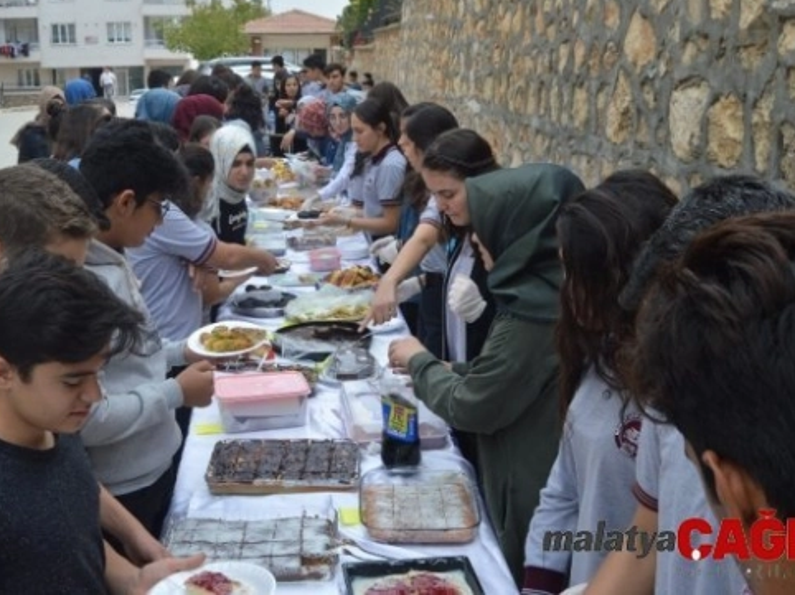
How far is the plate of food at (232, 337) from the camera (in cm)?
347.7
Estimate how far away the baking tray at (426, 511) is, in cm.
234.9
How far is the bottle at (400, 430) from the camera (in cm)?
260.5
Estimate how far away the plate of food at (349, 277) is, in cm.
479.7
